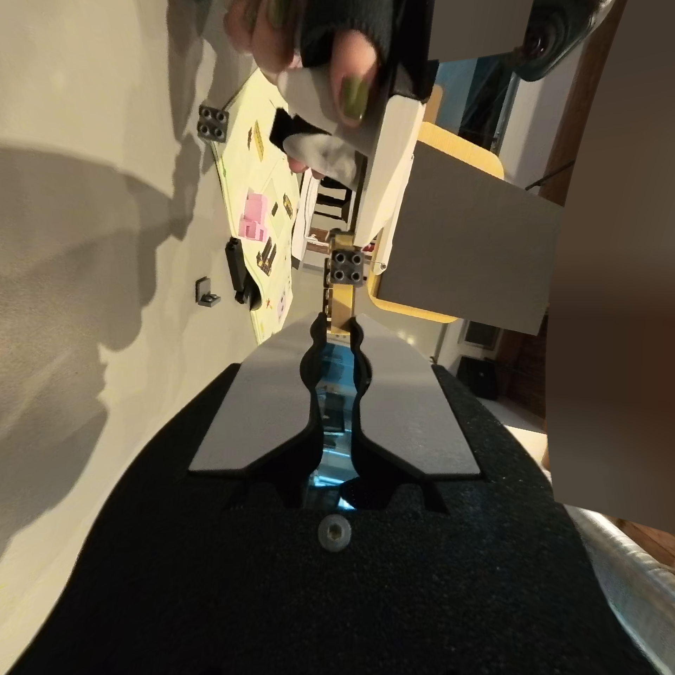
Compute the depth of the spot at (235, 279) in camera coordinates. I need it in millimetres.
about 257 millimetres
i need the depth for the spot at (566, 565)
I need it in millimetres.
about 49 millimetres
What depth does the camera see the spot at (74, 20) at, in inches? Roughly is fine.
about 3 inches
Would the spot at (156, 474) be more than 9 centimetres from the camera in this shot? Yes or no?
no
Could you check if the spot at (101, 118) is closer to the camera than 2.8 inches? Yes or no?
no
